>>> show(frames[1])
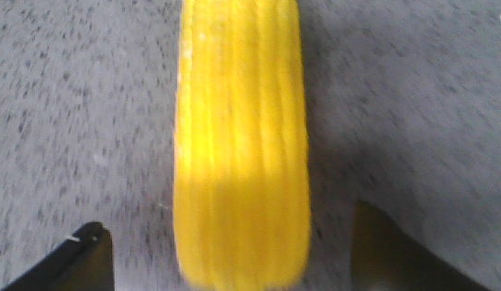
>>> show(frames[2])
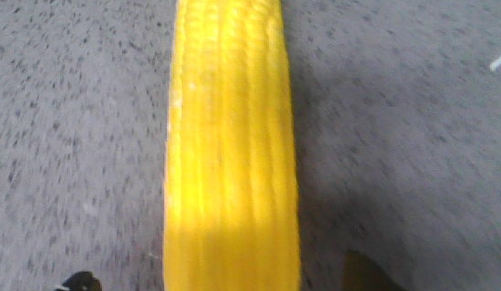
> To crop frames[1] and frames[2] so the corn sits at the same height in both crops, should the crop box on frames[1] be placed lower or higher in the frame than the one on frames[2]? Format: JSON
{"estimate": "higher"}
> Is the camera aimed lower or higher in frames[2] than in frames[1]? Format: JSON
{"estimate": "higher"}
